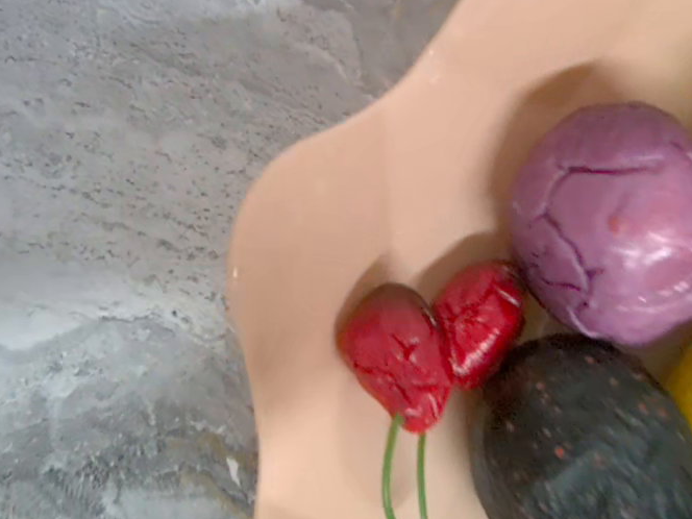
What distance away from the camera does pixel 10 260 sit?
212 millimetres

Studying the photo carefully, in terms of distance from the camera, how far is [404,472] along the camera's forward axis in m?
0.19

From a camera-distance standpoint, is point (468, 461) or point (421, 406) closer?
point (421, 406)

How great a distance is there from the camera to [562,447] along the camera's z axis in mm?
155

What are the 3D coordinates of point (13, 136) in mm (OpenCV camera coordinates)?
(-93, -33, 215)

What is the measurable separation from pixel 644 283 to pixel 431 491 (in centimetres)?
7.9

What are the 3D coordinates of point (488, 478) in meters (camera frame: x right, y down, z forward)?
(0.036, 0.051, 0.171)

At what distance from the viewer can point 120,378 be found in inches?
8.29

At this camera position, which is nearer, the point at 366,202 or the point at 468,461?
the point at 366,202

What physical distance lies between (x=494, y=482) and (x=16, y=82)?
0.17 metres

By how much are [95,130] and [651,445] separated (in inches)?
6.79

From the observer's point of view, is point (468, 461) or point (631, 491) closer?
point (631, 491)

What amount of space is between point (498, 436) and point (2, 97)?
0.17 metres

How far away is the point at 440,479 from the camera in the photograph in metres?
0.19

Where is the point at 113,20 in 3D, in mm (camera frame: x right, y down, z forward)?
(-67, -66, 219)

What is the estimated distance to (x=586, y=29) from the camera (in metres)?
0.18

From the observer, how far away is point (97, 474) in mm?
208

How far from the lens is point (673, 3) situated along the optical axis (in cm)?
17.8

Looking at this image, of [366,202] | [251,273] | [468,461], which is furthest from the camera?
[468,461]

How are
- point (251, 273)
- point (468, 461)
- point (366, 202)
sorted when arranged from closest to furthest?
1. point (251, 273)
2. point (366, 202)
3. point (468, 461)

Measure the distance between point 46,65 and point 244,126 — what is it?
0.06m

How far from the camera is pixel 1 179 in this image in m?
0.21

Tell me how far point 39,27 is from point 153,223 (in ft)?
0.20
